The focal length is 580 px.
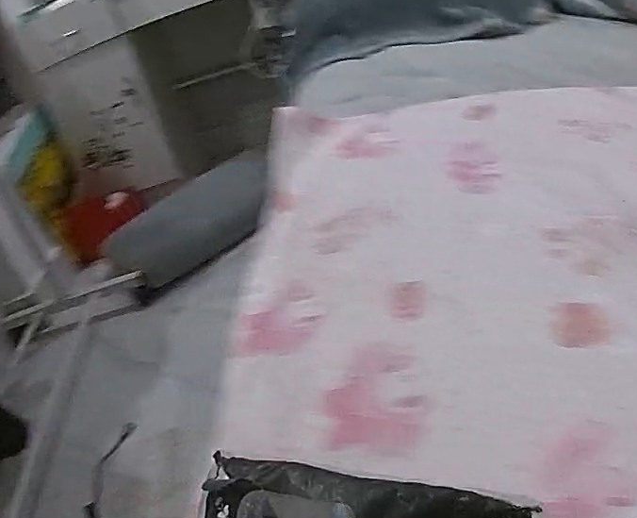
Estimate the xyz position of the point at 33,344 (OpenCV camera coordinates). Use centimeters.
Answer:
(-66.3, 16.5, 122.3)

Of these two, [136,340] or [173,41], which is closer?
[136,340]

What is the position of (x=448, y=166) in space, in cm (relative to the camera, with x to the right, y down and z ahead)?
(8.8, -6.7, 39.5)

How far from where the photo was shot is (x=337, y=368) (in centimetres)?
25.8

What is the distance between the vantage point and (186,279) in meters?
1.26

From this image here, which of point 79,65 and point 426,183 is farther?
point 79,65

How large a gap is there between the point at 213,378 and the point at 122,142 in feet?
2.77

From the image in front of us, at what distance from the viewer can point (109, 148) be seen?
4.974 ft

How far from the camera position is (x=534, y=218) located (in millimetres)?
313

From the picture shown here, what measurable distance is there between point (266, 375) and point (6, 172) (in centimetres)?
122.3

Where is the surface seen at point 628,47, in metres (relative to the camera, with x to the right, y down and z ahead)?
(0.366, -0.285, 0.615)

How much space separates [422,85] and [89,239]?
3.737 ft

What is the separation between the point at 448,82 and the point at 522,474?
470 millimetres

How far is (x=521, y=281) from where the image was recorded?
26.9 centimetres

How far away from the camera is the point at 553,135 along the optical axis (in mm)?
400

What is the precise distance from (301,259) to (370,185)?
0.279 ft

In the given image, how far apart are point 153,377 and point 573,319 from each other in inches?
35.19

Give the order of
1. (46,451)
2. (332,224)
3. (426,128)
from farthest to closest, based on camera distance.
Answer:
(46,451)
(426,128)
(332,224)

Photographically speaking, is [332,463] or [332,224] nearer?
[332,463]

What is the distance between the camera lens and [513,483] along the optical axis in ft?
0.58

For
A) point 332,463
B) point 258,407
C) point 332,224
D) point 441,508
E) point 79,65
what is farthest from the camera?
point 79,65

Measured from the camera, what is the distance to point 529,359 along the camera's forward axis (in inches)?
8.83

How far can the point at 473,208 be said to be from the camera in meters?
0.34
